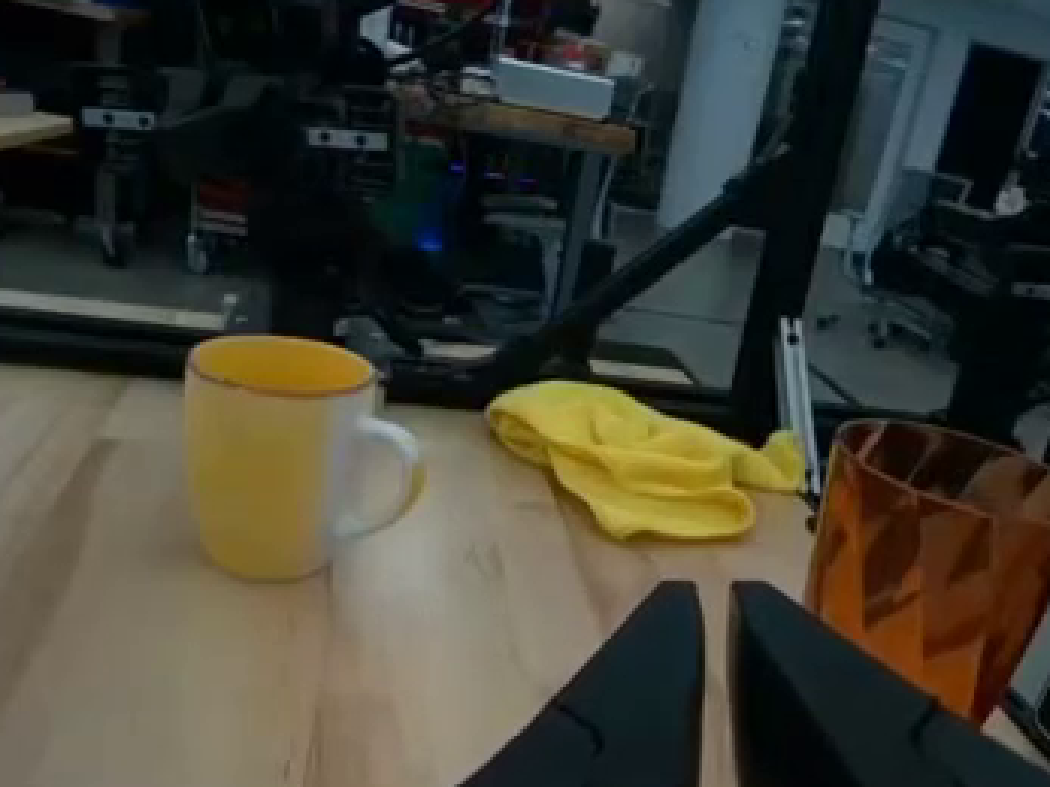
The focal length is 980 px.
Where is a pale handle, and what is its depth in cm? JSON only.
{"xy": [382, 431], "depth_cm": 46.7}
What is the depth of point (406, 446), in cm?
47.3
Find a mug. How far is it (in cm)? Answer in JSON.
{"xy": [282, 425], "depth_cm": 43.6}
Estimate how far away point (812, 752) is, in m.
0.075
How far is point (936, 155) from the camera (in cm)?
422.6
